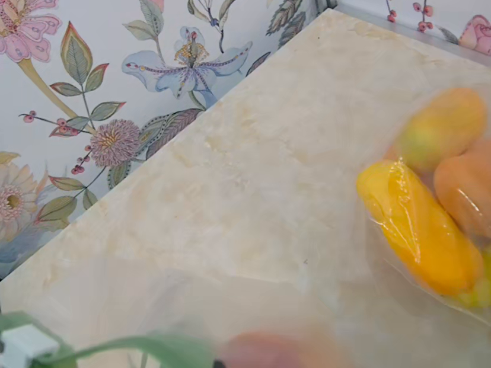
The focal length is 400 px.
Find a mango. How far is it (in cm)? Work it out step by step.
Position in the image: (437, 253)
Edges: (392, 249), (442, 208)
Size in the image = sqrt((442 - 392)^2 + (249 - 208)^2) = 65 px
True size: about 4.6 cm
Distance = focal length * true size / size in the image = 400 * 4.6 / 65 = 28.3 cm
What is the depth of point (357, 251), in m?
0.433
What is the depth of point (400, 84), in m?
0.537
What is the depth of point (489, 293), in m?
0.303
